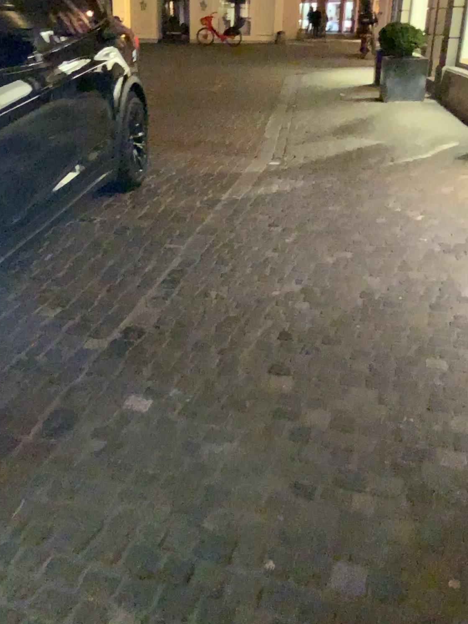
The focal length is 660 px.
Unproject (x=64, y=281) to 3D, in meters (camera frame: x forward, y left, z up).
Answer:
(3.49, 0.90, 0.16)

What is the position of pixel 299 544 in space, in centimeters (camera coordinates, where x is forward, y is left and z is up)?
(183, -18, -64)

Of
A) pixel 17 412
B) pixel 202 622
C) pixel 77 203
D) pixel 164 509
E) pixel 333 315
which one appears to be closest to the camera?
pixel 202 622

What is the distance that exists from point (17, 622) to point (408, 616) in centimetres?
95

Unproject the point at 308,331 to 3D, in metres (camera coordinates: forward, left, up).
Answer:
(3.06, -0.34, -0.09)

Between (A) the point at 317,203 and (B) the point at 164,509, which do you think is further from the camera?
(A) the point at 317,203

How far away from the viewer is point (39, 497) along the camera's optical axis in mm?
1970

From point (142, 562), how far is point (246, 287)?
1.97 meters

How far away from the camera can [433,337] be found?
9.92 feet

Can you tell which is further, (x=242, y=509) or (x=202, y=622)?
(x=242, y=509)

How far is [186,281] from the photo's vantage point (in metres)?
3.57

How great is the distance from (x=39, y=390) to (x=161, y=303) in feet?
3.05

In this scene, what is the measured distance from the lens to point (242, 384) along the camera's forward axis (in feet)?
8.58

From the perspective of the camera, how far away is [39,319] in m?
3.06

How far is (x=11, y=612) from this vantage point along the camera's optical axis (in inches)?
62.4

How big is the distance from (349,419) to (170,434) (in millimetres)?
652

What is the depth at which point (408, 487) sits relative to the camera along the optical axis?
2.06 meters

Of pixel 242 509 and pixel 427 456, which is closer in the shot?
pixel 242 509

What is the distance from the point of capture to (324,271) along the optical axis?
376 centimetres

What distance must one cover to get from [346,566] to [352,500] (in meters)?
0.27

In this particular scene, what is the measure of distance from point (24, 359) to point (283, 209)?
265 cm

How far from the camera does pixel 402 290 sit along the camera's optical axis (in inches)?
139

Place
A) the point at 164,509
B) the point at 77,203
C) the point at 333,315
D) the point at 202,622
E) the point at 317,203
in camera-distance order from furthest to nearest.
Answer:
the point at 317,203 → the point at 77,203 → the point at 333,315 → the point at 164,509 → the point at 202,622
